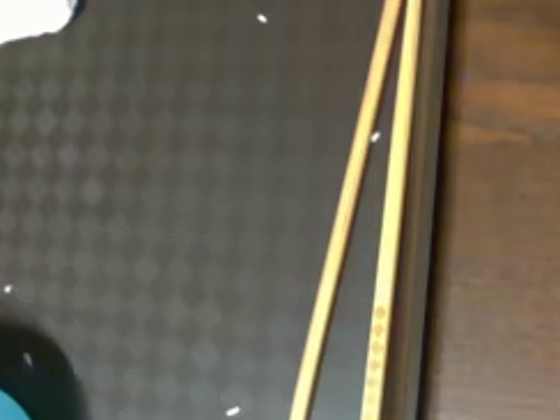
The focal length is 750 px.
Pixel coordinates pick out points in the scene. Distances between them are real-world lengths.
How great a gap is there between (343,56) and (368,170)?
0.053 meters

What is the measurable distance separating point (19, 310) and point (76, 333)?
37 mm

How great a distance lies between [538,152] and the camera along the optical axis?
30.4 cm

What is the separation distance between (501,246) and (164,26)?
189mm

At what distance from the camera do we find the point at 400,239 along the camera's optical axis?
1.032 feet

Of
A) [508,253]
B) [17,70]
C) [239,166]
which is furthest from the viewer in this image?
[17,70]

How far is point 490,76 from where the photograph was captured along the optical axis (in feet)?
1.028

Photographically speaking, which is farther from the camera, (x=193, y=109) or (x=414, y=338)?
(x=193, y=109)

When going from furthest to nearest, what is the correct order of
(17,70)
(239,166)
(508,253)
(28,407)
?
(17,70) → (28,407) → (239,166) → (508,253)

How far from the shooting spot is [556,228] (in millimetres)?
299

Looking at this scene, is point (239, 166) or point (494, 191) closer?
point (494, 191)

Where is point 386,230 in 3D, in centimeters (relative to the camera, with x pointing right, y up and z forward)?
(4.3, -0.8, 31.4)

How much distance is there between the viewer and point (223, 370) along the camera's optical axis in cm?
33.6

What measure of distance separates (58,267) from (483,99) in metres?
0.217

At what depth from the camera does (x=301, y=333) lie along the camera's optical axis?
32.5 centimetres

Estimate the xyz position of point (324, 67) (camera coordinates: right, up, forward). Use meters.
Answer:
(0.019, 0.064, 0.335)

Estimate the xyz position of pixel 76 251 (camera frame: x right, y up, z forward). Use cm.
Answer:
(-10.3, -2.1, 36.9)

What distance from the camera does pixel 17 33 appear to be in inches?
14.98

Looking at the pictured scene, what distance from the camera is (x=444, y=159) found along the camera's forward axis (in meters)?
0.316

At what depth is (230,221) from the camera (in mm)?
342

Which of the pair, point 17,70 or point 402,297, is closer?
point 402,297

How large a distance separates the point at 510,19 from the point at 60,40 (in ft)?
0.733

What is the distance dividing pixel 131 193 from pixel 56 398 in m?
0.109
